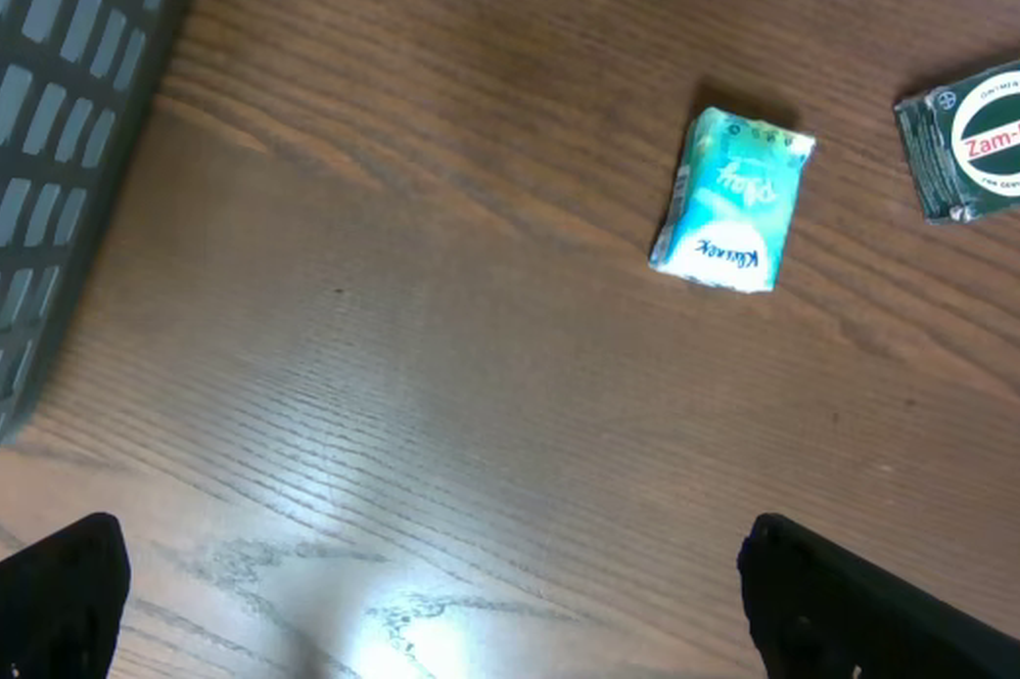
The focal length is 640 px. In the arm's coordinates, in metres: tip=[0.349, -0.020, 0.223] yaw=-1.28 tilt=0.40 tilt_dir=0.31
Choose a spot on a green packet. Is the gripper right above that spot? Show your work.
Green packet: pixel (973, 124)
Where the gripper would land: (431, 367)
Gap right in the image ≈ 0.245 m
Gap up in the image ≈ 0.118 m
Image right, in the arm's axes = (cos(yaw), sin(yaw)) = (cos(-1.28), sin(-1.28)) = (0.287, -0.958)
Image up, in the arm's axes = (-sin(yaw), cos(yaw)) = (0.958, 0.287)
Move = gap right · image right + gap up · image up = 0.245 · (0.287, -0.958) + 0.118 · (0.958, 0.287) = (0.183, -0.201) m
Goal = tip + move = (0.349, -0.020) + (0.183, -0.201) = (0.532, -0.221) m
Length of the move = √(0.183² + (-0.201)²) = 0.272 m
Lined up (within 0.02 m)? 0.272 ≥ 0.02, so no
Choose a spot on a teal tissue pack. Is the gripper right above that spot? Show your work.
Teal tissue pack: pixel (739, 179)
Where the gripper would land: (431, 367)
Gap right in the image ≈ 0.137 m
Gap up in the image ≈ 0.091 m
Image right, in the arm's axes = (cos(yaw), sin(yaw)) = (cos(-1.28), sin(-1.28)) = (0.287, -0.958)
Image up, in the arm's axes = (-sin(yaw), cos(yaw)) = (0.958, 0.287)
Move = gap right · image right + gap up · image up = 0.137 · (0.287, -0.958) + 0.091 · (0.958, 0.287) = (0.126, -0.105) m
Goal = tip + move = (0.349, -0.020) + (0.126, -0.105) = (0.475, -0.125) m
Length of the move = √(0.126² + (-0.105)²) = 0.164 m
Lined up (within 0.02 m)? 0.164 ≥ 0.02, so no
